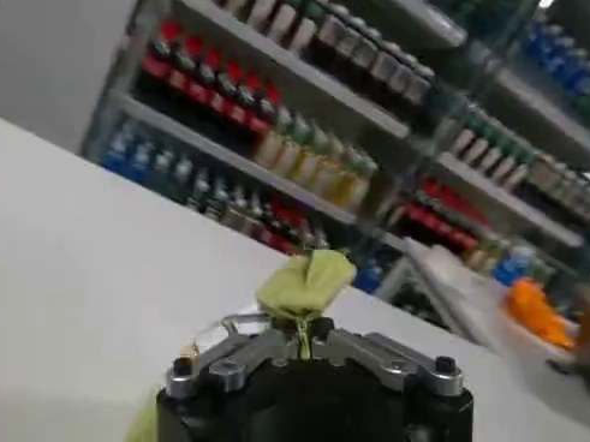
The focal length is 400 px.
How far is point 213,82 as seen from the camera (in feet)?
3.973

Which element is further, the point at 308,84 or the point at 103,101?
the point at 308,84

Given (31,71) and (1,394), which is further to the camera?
(31,71)

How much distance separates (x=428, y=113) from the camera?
4.398 feet

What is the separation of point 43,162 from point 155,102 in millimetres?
775

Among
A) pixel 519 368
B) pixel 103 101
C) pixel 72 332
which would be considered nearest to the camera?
pixel 72 332

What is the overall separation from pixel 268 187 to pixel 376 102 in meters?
0.501

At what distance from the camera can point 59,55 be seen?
5.316ft

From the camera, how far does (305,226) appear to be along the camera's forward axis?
4.972ft

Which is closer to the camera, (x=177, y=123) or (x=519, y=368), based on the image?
(x=519, y=368)

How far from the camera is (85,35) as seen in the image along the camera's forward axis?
5.267 feet

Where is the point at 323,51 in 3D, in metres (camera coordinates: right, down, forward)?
(0.090, -0.541, 1.267)

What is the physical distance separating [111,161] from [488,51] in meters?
1.203

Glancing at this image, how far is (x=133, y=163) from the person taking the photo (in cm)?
124.2

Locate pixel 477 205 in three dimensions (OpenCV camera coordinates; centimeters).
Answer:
(85.1, -7.0, 189.5)

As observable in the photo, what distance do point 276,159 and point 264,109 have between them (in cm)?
16.5

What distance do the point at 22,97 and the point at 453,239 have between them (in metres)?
1.928

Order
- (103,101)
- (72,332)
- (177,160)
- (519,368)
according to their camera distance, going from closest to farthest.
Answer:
(72,332)
(519,368)
(103,101)
(177,160)

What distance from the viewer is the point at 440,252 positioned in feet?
4.209

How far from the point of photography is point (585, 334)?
107.6 cm

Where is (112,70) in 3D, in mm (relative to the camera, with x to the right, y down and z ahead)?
(-498, -410, 1049)

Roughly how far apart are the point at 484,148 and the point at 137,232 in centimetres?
137.1

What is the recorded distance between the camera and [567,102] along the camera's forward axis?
1.532m
